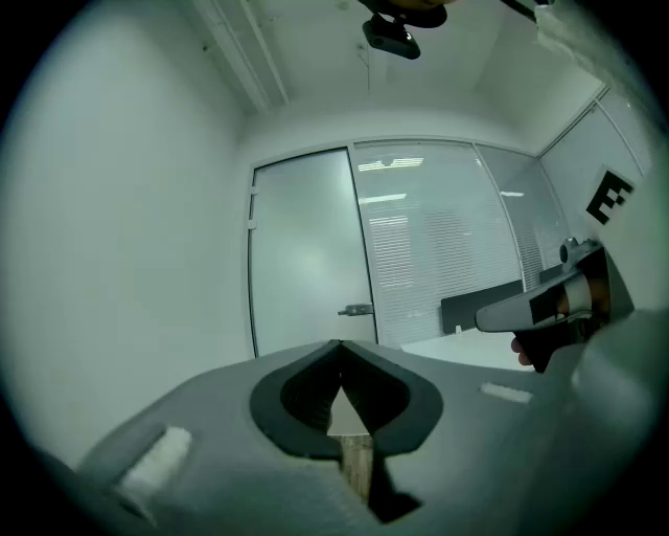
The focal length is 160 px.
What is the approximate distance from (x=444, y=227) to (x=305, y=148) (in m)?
1.30

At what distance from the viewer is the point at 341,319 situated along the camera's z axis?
962mm

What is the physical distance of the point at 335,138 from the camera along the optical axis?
1171 millimetres

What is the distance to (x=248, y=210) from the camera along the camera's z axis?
113.9 cm

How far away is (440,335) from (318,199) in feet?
4.15

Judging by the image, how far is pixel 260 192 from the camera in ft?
3.90

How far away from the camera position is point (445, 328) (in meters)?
0.81

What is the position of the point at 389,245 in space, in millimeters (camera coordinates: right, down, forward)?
(347, -131, 989)

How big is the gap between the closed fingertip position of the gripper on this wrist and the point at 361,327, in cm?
90.8

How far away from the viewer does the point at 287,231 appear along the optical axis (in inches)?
43.21

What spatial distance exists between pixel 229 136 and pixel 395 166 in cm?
163.6

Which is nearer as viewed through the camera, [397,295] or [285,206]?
[397,295]

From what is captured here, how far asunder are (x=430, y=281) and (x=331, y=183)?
3.224 ft

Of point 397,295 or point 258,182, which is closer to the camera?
point 397,295

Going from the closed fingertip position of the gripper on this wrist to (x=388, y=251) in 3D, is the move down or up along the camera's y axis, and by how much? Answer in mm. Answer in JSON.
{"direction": "up", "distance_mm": 143}

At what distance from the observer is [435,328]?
87.2 centimetres

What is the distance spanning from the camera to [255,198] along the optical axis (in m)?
1.19

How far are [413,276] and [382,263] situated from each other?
0.22 metres

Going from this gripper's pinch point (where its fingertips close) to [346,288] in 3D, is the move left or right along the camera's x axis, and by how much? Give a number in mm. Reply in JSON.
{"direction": "right", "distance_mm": 59}

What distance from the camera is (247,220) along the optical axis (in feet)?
3.68

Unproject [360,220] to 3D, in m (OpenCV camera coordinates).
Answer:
(0.165, -0.310, 1.047)

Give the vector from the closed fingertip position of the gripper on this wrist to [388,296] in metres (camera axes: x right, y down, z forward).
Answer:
(0.317, 0.140, 0.832)

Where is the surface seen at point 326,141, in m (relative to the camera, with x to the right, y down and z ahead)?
(-0.081, -1.088, 1.175)

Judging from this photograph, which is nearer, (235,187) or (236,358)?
(236,358)

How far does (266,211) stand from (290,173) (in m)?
0.39
